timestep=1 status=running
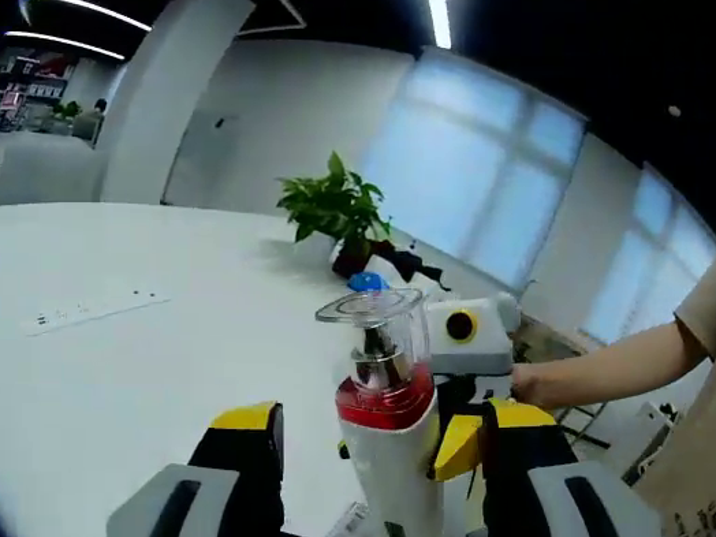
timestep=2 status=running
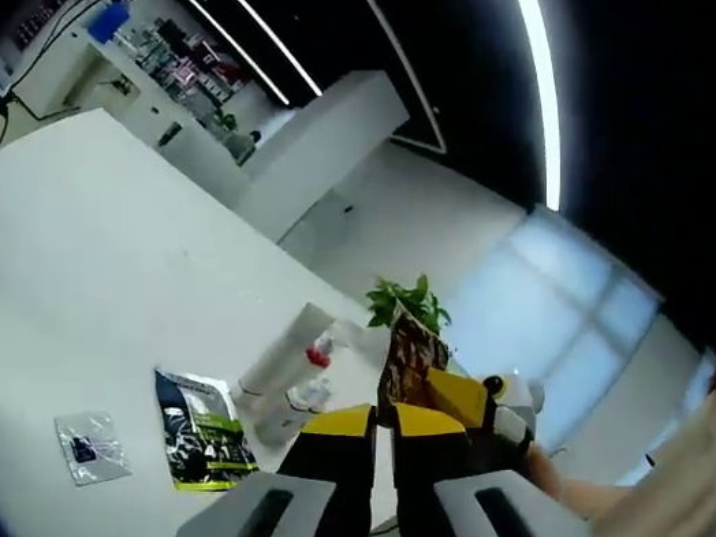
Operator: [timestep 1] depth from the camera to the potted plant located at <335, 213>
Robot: 0.85 m.
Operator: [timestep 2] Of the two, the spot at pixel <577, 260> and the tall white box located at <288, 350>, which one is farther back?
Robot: The spot at pixel <577, 260>.
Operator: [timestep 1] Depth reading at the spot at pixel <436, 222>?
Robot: 2.16 m.
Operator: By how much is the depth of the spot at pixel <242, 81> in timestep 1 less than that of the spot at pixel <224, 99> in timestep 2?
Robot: 2.37 m.
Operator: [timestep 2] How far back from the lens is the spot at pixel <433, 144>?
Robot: 3.29 m.
